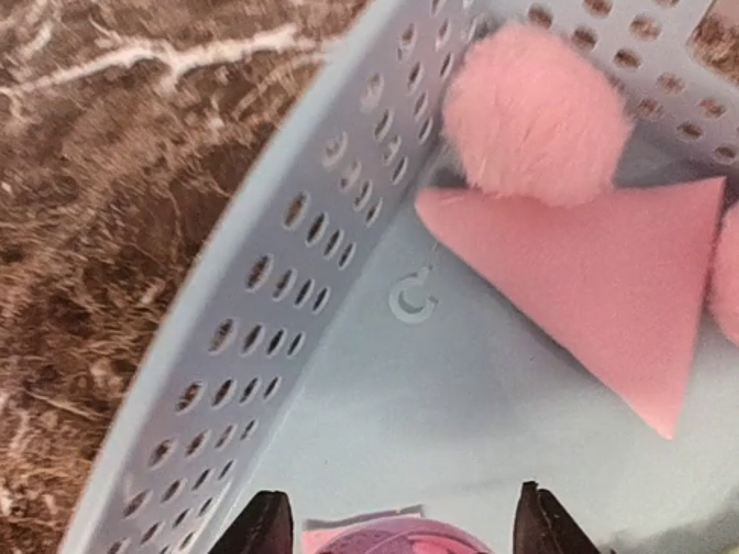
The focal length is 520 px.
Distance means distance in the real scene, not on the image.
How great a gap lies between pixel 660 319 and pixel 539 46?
91 mm

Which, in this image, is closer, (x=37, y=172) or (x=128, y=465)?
(x=128, y=465)

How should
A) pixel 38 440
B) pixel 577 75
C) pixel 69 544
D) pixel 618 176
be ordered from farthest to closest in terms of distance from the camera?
pixel 38 440 > pixel 618 176 > pixel 577 75 > pixel 69 544

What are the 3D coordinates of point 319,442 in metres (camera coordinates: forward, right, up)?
(0.164, -0.017, -0.054)

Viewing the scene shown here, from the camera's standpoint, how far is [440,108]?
0.153m

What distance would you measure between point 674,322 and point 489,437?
0.229 ft

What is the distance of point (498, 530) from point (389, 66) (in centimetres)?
14.0

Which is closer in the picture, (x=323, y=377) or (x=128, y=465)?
(x=128, y=465)

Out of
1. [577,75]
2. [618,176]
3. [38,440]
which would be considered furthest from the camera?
[38,440]

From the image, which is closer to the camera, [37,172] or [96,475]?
[96,475]

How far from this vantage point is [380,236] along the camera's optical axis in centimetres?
16.7

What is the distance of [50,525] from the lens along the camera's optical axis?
0.177 m

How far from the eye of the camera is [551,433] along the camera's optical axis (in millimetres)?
153

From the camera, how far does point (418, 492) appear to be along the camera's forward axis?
15.7 centimetres

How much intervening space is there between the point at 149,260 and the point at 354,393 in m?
0.092

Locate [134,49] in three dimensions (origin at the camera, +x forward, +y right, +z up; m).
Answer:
(0.201, -0.106, 0.100)

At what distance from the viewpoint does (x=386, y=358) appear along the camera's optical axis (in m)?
0.165

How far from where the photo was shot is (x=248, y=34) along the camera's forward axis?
19.3 centimetres

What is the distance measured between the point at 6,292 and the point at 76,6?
0.144 metres

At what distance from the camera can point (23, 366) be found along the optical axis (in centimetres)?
18.7

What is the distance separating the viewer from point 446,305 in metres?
0.164

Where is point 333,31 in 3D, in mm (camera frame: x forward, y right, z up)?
(188, -15, 96)

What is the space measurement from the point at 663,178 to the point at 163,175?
7.23 inches
